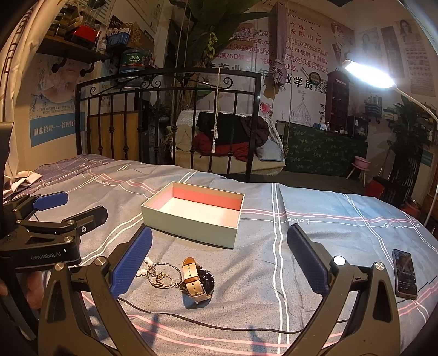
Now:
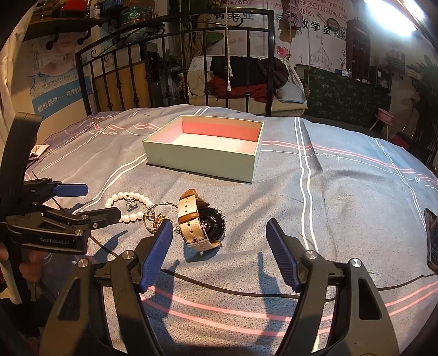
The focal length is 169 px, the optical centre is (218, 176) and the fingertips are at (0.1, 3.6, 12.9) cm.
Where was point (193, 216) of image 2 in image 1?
[195, 279]
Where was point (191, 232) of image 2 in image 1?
[194, 289]
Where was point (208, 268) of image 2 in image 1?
[205, 312]
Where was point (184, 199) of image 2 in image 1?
[187, 265]
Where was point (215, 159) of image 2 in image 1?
[203, 229]
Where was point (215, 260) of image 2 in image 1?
[209, 307]
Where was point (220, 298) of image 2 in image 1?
[215, 332]
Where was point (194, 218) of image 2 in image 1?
[196, 280]
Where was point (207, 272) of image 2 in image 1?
[204, 315]
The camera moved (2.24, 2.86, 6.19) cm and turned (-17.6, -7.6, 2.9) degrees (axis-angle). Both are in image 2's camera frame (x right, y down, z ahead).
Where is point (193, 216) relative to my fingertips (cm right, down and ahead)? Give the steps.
In image 1: (195, 279)
Lens distortion: too large to triangulate
Depth: about 12.7 cm
Right of the camera: about -2.0 cm
Down from the camera: about 3.1 cm
From the fingertips = (right, down, depth) - fingertips = (-2.0, 3.1, 12.7) - (0.1, 3.6, 12.9) = (-2.1, -0.5, -0.2) cm
Between the fingers? maybe
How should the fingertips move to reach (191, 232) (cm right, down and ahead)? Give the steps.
In image 1: (194, 289)
Lens distortion: too large to triangulate
Depth: about 12.6 cm
Right of the camera: about -2.1 cm
Down from the camera: about 4.3 cm
From the fingertips = (right, down, depth) - fingertips = (-2.1, 4.3, 12.6) - (0.1, 3.6, 12.9) = (-2.2, 0.7, -0.3) cm
Between the fingers? maybe
